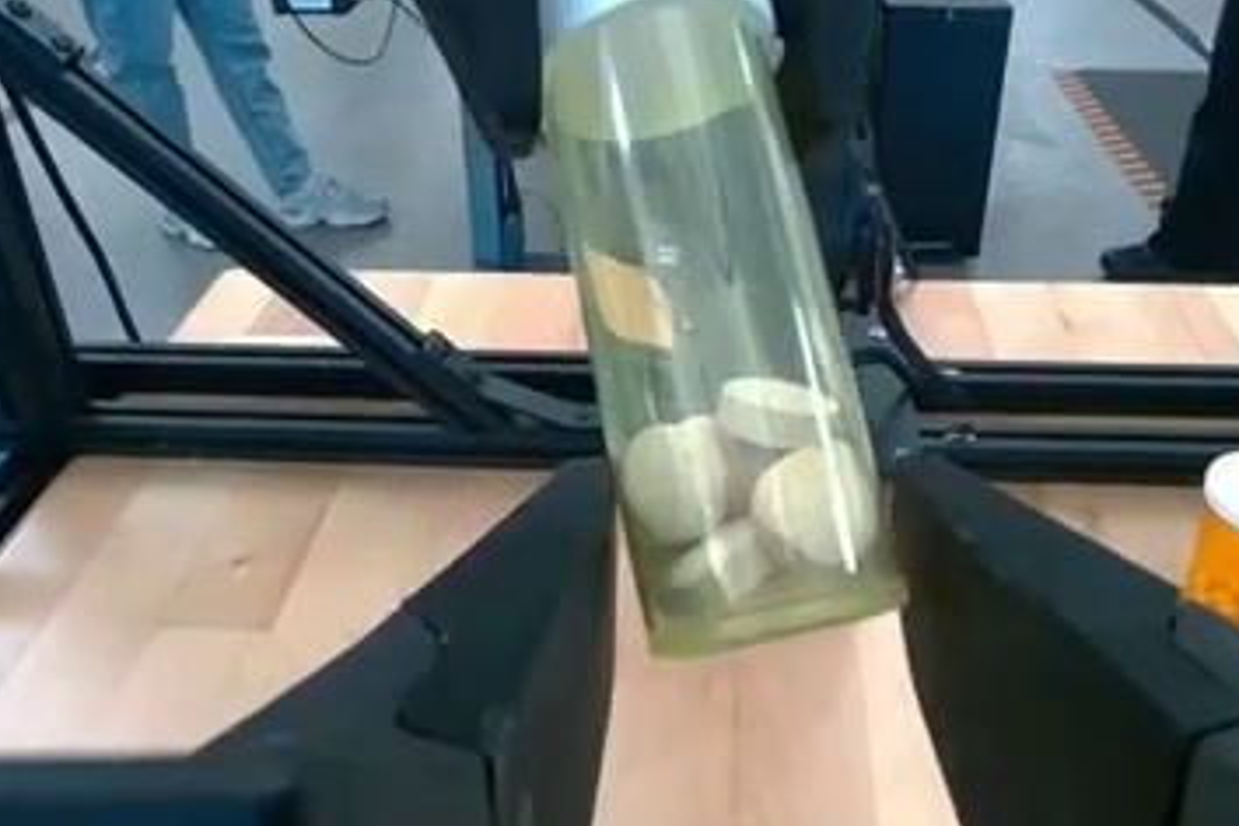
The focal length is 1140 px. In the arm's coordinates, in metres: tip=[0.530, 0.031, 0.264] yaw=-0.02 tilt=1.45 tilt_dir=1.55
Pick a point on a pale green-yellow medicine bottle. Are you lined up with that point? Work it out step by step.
Pale green-yellow medicine bottle: pixel (708, 358)
Spot straight below the gripper: (781, 505)
Offset right in the image ~ -0.007 m
Offset up in the image ~ -0.002 m
Image right, in the arm's axes = (cos(yaw), sin(yaw)) = (cos(-0.02), sin(-0.02)) = (1.000, -0.020)
Image up, in the arm's axes = (-sin(yaw), cos(yaw)) = (0.020, 1.000)
Move = offset right * image right + offset up * image up = -0.007 * (1.000, -0.020) + (-0.002) * (0.020, 1.000) = (-0.007, -0.002) m
New position = tip + move = (0.530, 0.031) + (-0.007, -0.002) = (0.523, 0.029) m
Length of the move = sqrt((-0.007)**2 + (-0.002)**2) = 0.007 m
Lined up (within 0.02 m)? 0.007 < 0.02, so yes
